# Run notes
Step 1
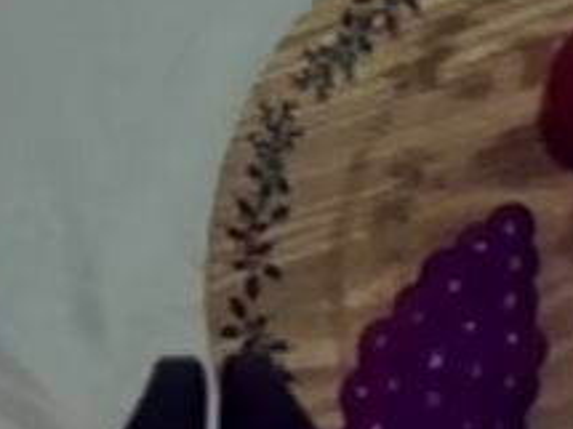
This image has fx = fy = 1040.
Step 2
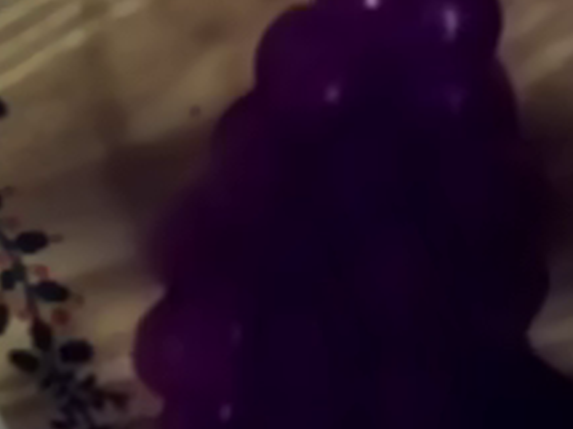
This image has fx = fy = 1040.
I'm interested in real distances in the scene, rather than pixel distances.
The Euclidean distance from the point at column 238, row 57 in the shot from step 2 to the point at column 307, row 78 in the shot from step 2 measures 1.8in.
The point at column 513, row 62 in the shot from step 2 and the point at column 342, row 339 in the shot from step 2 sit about 2.7in from each other.
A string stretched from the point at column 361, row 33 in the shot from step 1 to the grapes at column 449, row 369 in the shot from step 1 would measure 5.8in.
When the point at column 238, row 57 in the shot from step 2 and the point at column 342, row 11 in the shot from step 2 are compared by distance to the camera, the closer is the point at column 342, row 11 in the shot from step 2.
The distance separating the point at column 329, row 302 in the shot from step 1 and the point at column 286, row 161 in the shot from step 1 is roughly 2.4in.
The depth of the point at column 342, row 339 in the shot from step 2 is 6.5in.
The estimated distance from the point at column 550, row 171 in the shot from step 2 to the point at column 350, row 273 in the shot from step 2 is 2.3in.
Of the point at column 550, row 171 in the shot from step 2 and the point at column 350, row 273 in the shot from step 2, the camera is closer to the point at column 350, row 273 in the shot from step 2.
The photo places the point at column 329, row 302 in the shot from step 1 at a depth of 16.4in.
